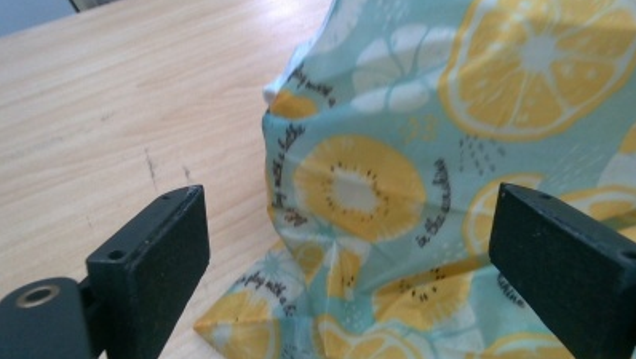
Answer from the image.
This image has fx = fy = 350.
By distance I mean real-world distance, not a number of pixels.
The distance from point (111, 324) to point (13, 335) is 1.6 cm.
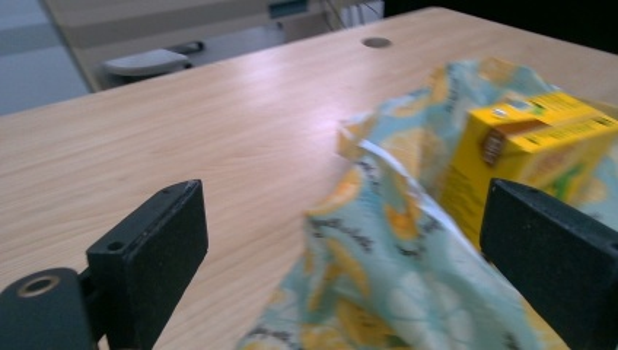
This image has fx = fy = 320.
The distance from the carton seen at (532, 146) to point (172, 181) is 27.3 cm.
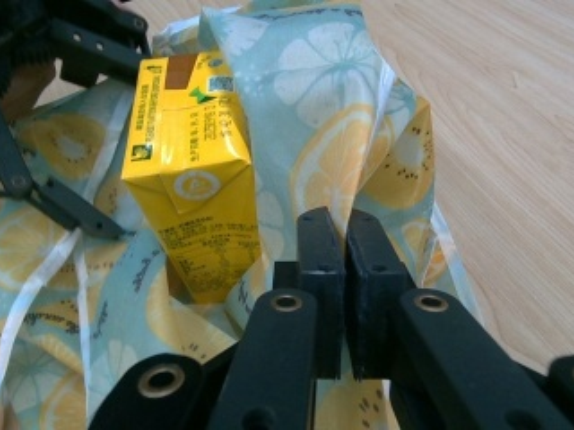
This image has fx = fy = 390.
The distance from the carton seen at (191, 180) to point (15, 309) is 13.0 cm.
